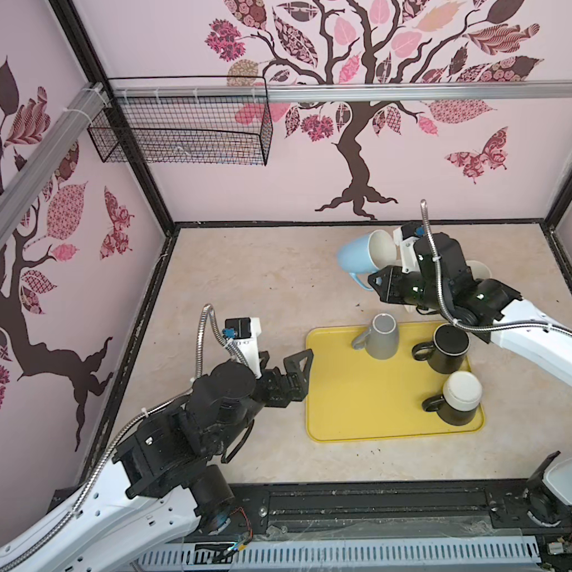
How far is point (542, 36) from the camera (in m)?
0.875
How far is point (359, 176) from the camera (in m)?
1.170
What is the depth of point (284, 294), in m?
1.091
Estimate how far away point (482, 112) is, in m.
1.028
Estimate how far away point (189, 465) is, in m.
0.477
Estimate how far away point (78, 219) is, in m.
0.858
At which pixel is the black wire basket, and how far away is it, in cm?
(172, 115), 96.1 cm
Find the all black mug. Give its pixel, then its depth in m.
(446, 352), 0.857 m
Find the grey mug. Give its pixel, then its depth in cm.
(380, 340), 92.5 cm
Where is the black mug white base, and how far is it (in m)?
(462, 395), 0.792 m
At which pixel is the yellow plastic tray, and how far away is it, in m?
(352, 392), 0.913 m
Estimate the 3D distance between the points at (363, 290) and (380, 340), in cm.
19.1
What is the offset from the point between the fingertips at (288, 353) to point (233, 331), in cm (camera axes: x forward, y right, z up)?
-11.1, -6.4, 5.7
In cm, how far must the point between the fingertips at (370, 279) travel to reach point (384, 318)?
14.7
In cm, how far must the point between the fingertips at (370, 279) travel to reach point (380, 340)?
19.9
